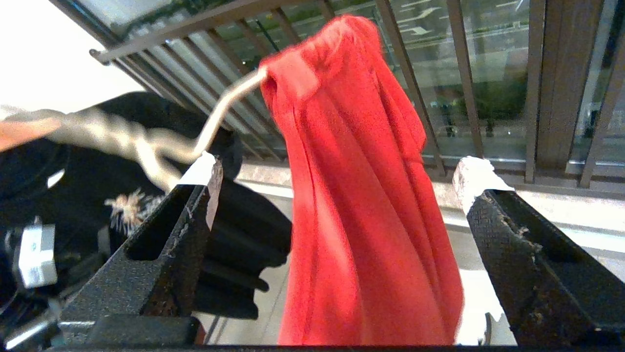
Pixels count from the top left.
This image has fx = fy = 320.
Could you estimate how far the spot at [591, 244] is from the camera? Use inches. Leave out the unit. 37.7
